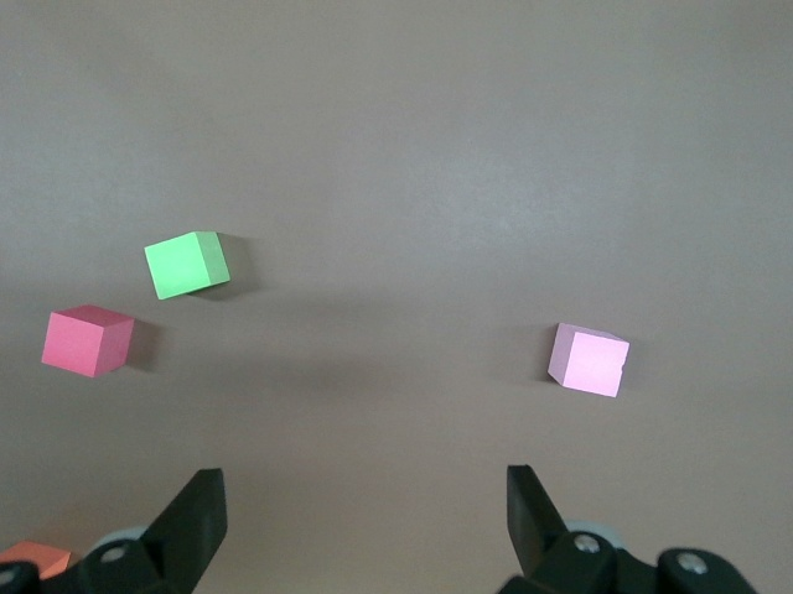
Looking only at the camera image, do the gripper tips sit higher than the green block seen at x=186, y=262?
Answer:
no
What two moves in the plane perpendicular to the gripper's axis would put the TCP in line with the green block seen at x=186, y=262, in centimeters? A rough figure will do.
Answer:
21 cm to the left / 6 cm up
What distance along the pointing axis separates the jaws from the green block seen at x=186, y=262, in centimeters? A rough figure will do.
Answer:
35 cm
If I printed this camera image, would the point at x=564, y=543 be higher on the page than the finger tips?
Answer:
no
